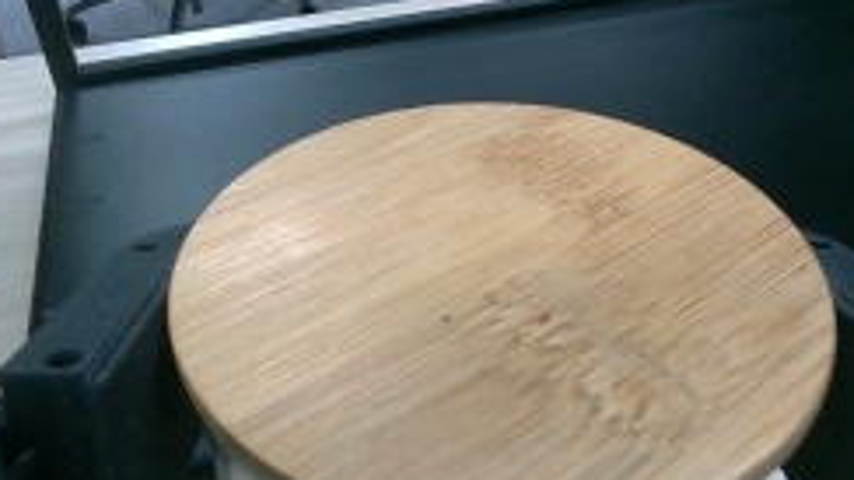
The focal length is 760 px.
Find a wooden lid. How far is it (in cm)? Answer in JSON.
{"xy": [502, 320], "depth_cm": 6.3}
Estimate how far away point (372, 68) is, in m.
0.295
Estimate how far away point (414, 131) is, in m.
0.089
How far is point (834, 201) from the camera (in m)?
0.222
